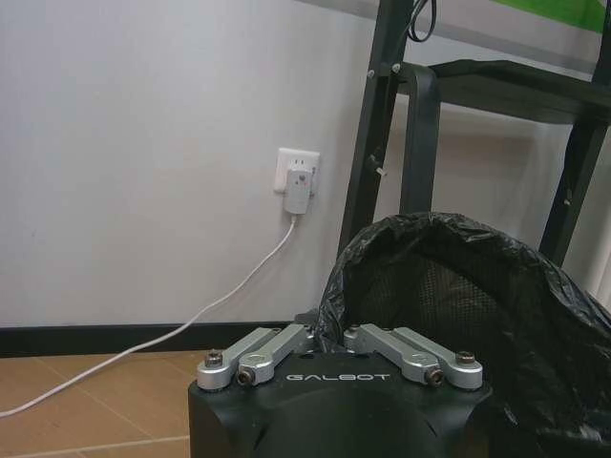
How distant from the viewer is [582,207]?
90.1 cm

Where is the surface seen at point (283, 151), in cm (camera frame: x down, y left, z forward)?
(-16.0, 4.9, 72.1)

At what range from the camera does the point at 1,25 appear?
1.801 ft

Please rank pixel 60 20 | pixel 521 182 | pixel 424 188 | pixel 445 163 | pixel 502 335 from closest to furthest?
1. pixel 502 335
2. pixel 424 188
3. pixel 60 20
4. pixel 445 163
5. pixel 521 182

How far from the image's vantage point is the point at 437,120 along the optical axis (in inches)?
19.99

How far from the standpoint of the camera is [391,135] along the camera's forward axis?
0.78m

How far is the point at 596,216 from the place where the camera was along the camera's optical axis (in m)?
0.86

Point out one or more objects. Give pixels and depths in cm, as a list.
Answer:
- white wall socket [297, 158]: 73.0 cm

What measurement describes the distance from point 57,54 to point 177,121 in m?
0.20

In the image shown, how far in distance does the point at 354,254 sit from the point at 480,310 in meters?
0.12

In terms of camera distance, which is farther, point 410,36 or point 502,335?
point 410,36

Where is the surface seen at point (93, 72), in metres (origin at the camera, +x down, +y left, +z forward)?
(-0.262, 0.346, 0.598)

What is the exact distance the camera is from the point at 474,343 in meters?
0.28

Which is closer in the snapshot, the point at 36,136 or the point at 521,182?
the point at 36,136

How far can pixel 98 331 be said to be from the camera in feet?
2.35

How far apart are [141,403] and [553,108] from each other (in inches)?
33.60

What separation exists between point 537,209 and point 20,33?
111.9cm

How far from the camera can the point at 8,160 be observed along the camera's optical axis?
23.63 inches
